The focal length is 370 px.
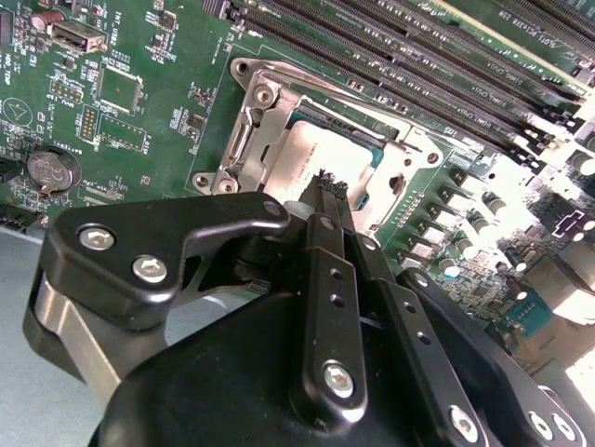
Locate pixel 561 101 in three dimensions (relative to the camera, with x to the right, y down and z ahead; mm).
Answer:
(110, -50, 152)

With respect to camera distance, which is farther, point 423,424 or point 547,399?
point 547,399

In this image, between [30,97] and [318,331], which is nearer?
[318,331]

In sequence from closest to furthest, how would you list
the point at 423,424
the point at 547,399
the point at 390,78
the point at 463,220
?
the point at 423,424, the point at 547,399, the point at 390,78, the point at 463,220

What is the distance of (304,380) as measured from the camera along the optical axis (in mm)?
62

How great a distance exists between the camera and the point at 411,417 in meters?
0.070

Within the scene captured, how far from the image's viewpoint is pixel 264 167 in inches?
6.56

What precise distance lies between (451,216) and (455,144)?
35 millimetres

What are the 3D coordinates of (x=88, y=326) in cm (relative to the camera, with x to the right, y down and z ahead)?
(-3.8, 1.9, 6.7)

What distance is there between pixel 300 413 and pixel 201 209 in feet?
0.180

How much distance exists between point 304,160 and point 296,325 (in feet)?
0.320

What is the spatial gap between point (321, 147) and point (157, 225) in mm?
94

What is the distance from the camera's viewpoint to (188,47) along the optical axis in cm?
14.7

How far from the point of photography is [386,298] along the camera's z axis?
0.095 m

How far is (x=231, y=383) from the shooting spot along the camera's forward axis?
62 mm

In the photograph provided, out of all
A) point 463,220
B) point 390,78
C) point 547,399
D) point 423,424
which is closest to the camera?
point 423,424

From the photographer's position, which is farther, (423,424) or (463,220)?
(463,220)

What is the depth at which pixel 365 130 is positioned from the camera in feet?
0.530

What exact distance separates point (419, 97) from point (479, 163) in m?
0.046

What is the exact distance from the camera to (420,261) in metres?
0.198

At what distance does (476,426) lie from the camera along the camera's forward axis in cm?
6.6

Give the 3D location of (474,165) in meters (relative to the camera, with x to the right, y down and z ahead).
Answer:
(0.084, -0.027, 0.173)

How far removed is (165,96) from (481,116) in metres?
0.136
